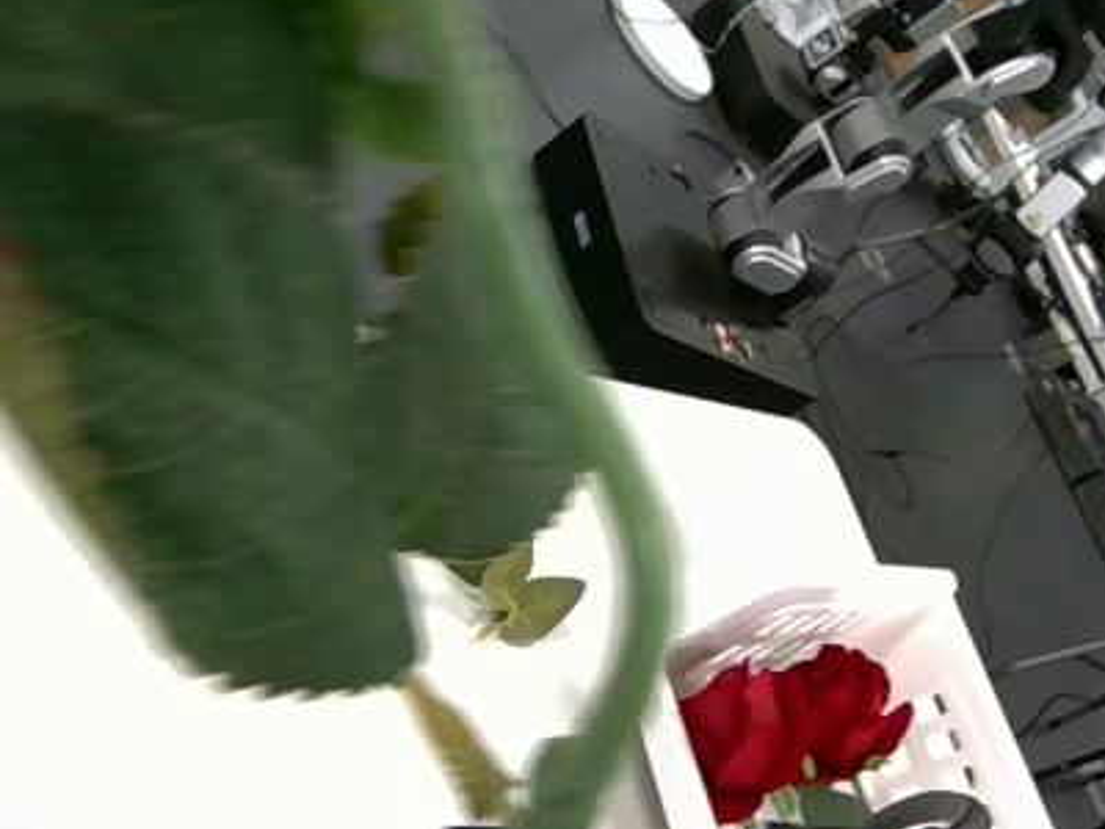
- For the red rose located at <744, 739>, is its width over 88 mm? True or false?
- False.
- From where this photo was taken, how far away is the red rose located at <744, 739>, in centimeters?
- 57.8 cm.
